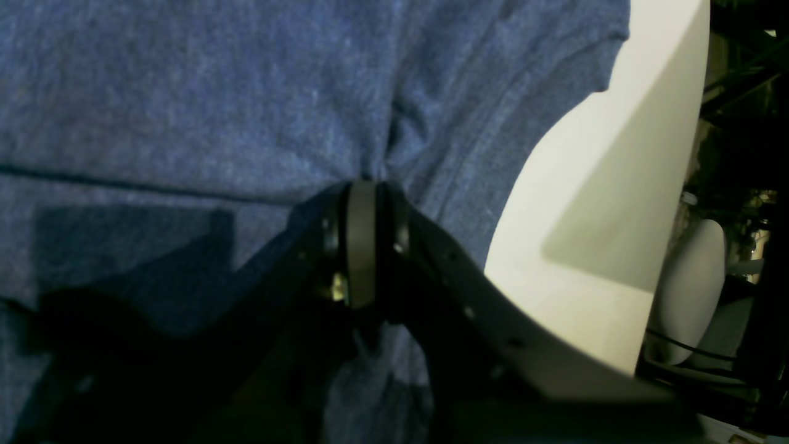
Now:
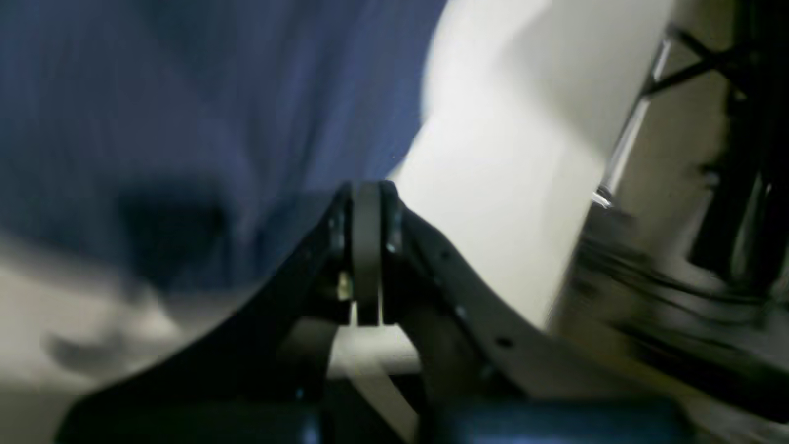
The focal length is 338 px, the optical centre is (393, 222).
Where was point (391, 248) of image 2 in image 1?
on the gripper
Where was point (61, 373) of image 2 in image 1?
out of view
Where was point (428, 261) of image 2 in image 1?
on the gripper
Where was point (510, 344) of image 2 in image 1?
on the gripper
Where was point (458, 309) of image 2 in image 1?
on the gripper
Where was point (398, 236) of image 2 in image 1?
on the gripper
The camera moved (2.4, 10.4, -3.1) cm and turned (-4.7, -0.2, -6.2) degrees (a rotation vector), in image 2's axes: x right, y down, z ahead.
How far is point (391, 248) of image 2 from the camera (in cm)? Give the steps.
Same point in image 1: it moves with the camera, so can't triangulate
Estimated depth ≈ 9.0 cm
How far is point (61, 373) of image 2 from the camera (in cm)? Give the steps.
Same point in image 1: out of view, so can't triangulate
Estimated depth ≈ 14.5 cm
